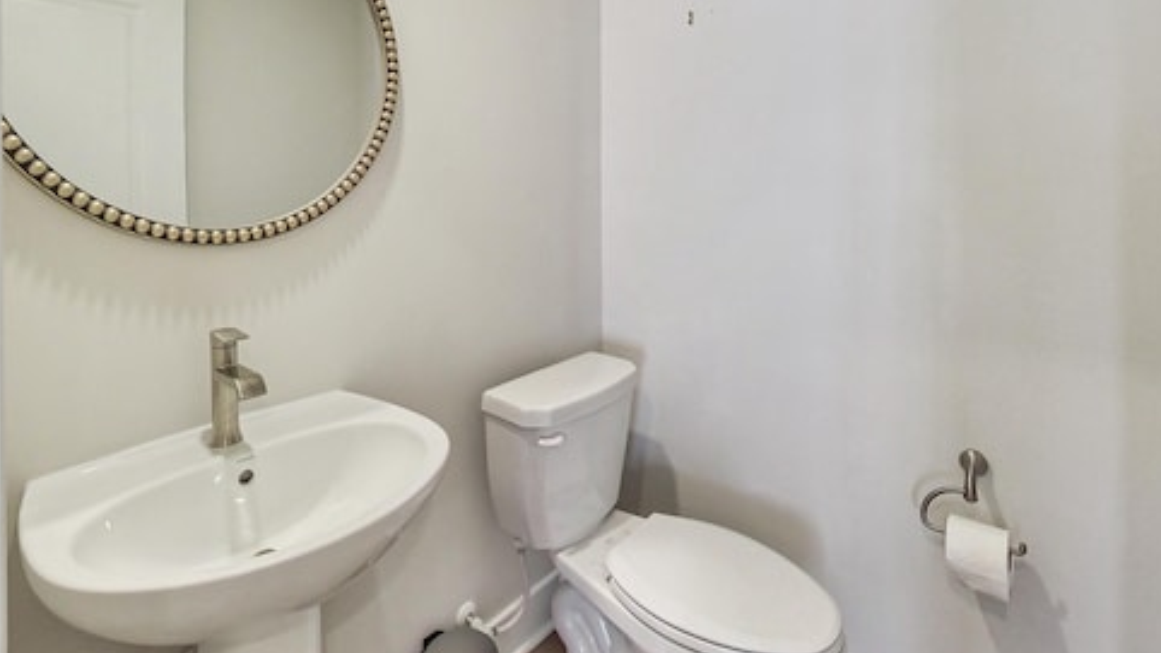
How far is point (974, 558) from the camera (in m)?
1.15
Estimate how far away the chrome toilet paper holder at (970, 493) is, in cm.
124.1
